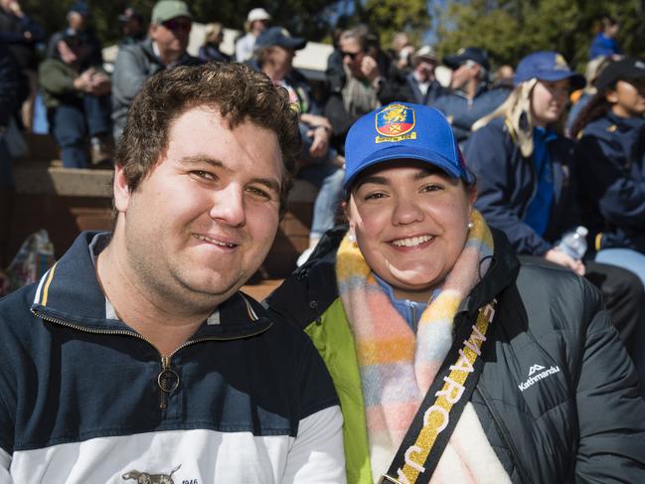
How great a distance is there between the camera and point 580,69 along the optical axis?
2412 cm

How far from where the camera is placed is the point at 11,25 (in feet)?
21.9

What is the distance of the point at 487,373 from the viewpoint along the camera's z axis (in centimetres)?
246

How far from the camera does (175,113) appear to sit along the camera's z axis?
2.09 m

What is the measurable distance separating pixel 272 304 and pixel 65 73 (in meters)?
5.13

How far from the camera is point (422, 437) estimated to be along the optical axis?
2334 mm

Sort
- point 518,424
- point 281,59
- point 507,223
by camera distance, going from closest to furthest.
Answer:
1. point 518,424
2. point 507,223
3. point 281,59

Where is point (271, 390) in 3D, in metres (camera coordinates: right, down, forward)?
(-0.16, 0.46, 2.14)

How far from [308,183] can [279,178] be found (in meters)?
4.18

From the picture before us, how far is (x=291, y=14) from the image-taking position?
25.8m

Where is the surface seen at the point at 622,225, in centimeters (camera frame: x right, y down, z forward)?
(204, -12, 468)

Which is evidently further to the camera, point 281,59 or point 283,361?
point 281,59

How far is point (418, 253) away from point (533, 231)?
180 centimetres

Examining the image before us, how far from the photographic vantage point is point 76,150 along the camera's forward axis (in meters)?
6.56

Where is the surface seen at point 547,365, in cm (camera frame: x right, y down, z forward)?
(80, 44, 244)

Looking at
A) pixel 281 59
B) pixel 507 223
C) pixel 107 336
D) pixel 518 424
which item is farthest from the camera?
pixel 281 59

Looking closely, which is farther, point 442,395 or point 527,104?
point 527,104

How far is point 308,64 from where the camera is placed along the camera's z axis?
14.2 m

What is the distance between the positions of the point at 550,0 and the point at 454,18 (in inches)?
141

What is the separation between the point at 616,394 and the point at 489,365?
455mm

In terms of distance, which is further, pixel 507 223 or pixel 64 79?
pixel 64 79

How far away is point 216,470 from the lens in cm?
198

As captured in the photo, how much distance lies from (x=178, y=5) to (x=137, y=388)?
4735 millimetres
